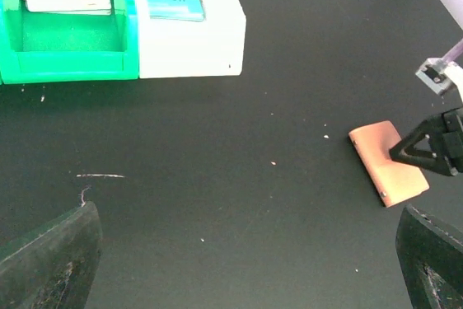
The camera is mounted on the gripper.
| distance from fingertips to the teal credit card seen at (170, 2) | 40 centimetres |
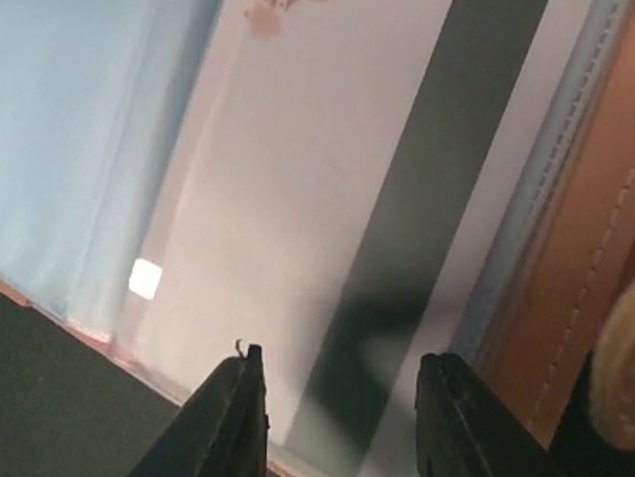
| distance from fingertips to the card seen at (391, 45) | 5 centimetres |
